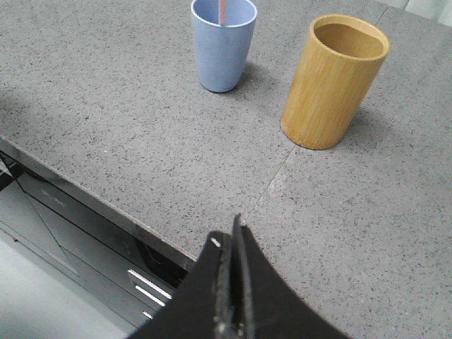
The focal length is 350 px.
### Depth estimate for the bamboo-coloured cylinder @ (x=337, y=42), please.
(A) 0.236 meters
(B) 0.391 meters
(B)

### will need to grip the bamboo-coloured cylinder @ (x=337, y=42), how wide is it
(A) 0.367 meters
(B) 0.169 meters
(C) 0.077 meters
(C)

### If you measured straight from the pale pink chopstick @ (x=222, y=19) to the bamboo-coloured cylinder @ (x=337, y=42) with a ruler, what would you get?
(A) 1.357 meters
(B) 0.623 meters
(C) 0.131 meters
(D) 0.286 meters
(C)

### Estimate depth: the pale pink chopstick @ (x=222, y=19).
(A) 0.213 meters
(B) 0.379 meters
(B)

